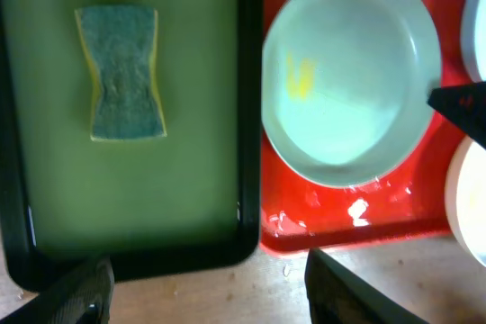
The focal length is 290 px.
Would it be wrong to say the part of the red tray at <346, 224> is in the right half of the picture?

no

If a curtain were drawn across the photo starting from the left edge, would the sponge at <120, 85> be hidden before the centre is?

yes

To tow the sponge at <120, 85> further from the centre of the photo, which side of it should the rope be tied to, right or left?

left

